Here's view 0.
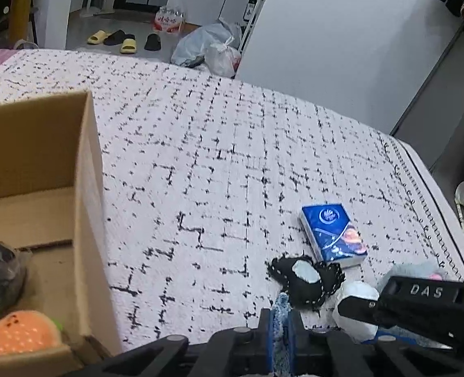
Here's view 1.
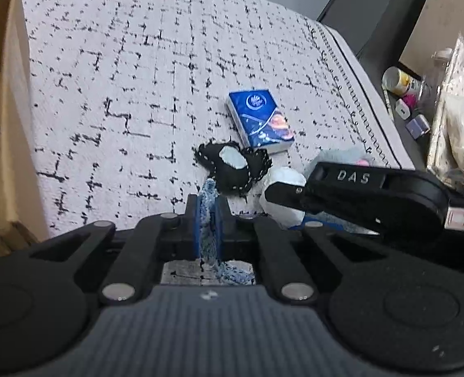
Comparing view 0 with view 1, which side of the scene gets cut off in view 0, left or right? right
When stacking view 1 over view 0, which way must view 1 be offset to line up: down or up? down
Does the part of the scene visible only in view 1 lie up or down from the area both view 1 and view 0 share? down
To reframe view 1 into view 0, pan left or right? left
